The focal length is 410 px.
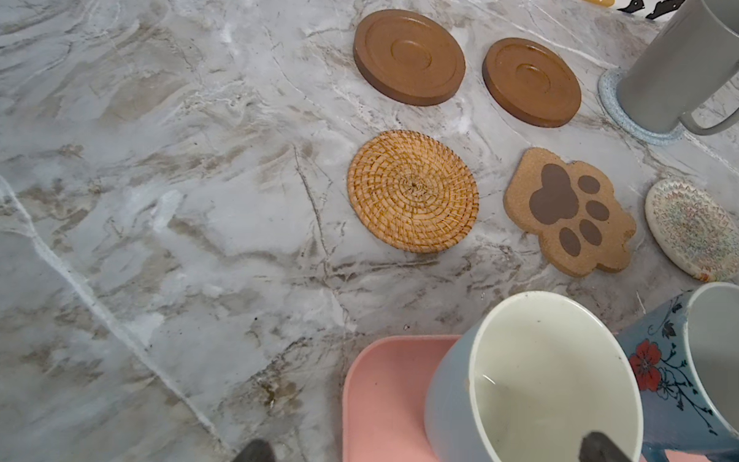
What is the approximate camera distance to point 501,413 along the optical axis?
0.249m

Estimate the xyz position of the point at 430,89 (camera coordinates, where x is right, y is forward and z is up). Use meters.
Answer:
(0.057, 0.367, 0.119)

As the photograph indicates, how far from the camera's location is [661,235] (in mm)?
344

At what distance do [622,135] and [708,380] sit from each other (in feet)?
0.853

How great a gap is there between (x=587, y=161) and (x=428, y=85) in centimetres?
17.1

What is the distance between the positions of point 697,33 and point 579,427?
0.348 m

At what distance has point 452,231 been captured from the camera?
311 mm

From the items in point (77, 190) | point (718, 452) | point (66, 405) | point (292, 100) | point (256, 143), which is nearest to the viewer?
point (718, 452)

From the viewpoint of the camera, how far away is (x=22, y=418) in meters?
0.229

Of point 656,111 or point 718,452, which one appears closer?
point 718,452

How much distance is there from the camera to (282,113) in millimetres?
339

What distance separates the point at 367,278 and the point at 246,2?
0.267m

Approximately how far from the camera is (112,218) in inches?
11.03

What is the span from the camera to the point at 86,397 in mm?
236

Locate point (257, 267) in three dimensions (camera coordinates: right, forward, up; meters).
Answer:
(-0.070, 0.280, -0.022)

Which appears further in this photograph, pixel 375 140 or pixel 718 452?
pixel 375 140

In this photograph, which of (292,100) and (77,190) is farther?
(292,100)

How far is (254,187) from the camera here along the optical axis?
30.5cm

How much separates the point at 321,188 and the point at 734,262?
15.12 inches

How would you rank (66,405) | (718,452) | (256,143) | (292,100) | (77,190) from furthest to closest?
(292,100)
(256,143)
(77,190)
(66,405)
(718,452)

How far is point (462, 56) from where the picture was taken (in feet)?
1.290

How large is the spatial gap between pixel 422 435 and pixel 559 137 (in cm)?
29.0

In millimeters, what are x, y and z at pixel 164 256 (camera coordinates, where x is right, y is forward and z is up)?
(-123, 275, -14)
